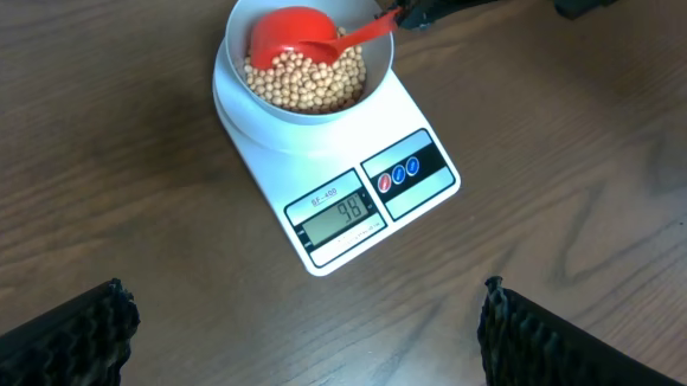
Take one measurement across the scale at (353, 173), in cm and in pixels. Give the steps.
True span ~ 15.0 cm
Edges: (251, 173), (401, 83)
Span in pixels = sqrt((401 - 251)**2 + (173 - 83)**2) = 175 px
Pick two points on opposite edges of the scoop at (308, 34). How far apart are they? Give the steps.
True span ~ 9.8 cm
Edges: (252, 40), (395, 27)
Span in pixels = sqrt((395 - 252)**2 + (40 - 27)**2) = 144 px
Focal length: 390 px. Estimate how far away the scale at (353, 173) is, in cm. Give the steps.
Distance = focal length * true span / span in pixels = 390 * 15.0 / 175 = 33.4 cm
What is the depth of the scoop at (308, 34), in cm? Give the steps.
Distance = focal length * true span / span in pixels = 390 * 9.8 / 144 = 26.5 cm
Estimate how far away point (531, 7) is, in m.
0.403
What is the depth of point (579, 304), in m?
0.323
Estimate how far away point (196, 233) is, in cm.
30.8
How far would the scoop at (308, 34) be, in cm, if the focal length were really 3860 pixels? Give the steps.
Distance = focal length * true span / span in pixels = 3860 * 9.8 / 144 = 262.7 cm
